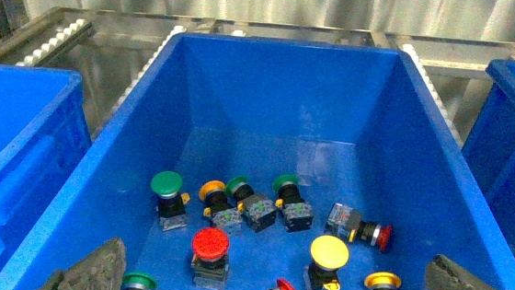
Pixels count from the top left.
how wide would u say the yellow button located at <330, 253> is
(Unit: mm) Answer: 41
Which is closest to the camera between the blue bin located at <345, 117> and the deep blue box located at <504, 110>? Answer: deep blue box
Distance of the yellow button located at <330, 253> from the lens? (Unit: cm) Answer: 40
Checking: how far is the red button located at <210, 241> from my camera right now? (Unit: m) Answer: 0.40
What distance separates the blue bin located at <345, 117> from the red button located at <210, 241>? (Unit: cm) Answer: 35
